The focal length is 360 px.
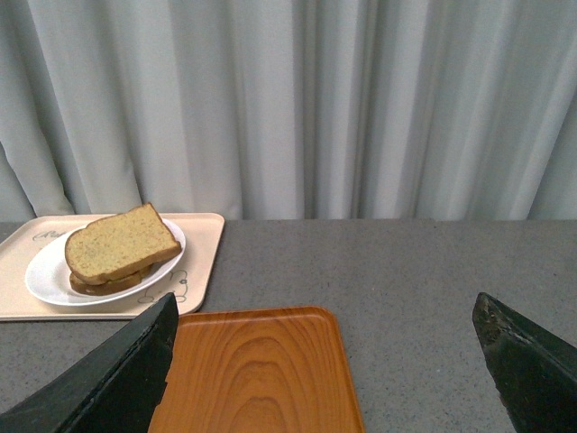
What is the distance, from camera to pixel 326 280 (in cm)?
54.5

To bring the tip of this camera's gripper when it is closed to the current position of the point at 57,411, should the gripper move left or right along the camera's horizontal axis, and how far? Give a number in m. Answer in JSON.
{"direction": "left", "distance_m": 0.047}

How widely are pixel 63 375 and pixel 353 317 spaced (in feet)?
1.442

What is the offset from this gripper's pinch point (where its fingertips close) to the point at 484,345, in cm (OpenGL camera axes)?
(4.4, -1.1, 0.5)

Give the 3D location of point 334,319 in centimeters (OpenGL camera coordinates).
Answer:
(5.8, -12.5, -45.2)

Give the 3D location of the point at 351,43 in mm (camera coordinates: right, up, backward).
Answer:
(97, 276, -557)

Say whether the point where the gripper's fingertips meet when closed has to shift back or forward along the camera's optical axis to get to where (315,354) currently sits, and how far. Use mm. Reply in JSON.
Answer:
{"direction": "forward", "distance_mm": 318}

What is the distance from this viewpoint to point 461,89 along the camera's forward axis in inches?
23.94

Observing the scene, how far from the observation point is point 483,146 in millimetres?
641

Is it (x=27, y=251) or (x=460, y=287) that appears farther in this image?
(x=27, y=251)

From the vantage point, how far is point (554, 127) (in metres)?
0.601

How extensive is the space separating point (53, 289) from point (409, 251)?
55.9 centimetres

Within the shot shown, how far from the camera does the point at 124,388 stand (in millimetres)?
73

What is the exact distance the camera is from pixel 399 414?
360 millimetres

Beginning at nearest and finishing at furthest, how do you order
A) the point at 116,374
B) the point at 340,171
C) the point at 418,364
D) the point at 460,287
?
the point at 116,374, the point at 418,364, the point at 460,287, the point at 340,171

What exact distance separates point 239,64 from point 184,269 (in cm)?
34.1

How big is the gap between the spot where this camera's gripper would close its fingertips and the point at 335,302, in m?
0.415

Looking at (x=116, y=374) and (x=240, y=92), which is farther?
(x=240, y=92)

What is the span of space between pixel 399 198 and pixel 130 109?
1.687ft

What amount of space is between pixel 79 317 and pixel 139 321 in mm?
469

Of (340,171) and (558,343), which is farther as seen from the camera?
(340,171)

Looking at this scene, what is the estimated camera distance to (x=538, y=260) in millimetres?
582

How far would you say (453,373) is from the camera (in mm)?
400

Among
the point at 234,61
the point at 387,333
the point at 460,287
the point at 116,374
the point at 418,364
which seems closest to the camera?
the point at 116,374

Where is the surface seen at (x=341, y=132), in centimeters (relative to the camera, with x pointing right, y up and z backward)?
(9.2, 15.6, -63.3)

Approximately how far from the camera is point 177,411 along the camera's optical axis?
361 millimetres

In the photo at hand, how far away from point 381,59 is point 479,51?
0.494ft
